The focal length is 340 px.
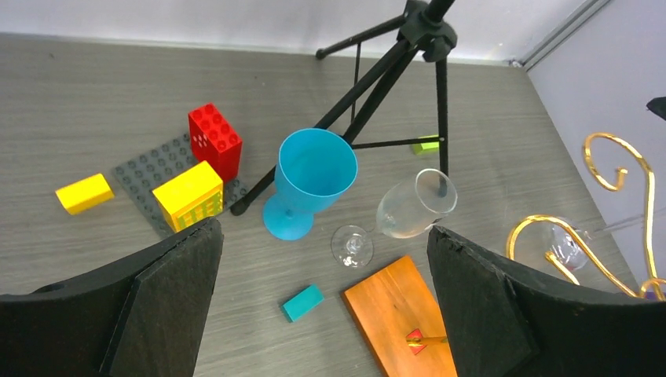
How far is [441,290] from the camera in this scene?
12.9cm

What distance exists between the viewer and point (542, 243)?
638 mm

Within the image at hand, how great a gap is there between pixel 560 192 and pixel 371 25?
52.3 cm

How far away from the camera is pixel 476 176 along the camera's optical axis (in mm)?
651

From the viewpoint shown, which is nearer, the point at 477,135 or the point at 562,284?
the point at 562,284

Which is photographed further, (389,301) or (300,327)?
(389,301)

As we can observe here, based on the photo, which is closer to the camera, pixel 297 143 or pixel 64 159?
pixel 297 143

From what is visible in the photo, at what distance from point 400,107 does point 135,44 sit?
0.47 meters

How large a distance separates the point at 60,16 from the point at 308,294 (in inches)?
20.63

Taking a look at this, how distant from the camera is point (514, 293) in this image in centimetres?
8.0

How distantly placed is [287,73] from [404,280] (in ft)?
1.31

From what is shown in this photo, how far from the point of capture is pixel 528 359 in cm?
7.5

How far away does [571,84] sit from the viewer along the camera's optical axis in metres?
0.80

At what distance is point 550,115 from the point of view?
2.664 feet

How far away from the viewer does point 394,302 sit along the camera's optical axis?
47.4cm

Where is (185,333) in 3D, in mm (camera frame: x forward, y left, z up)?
(111, 48, -47)

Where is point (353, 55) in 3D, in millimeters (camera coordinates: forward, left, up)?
(674, -40, 267)
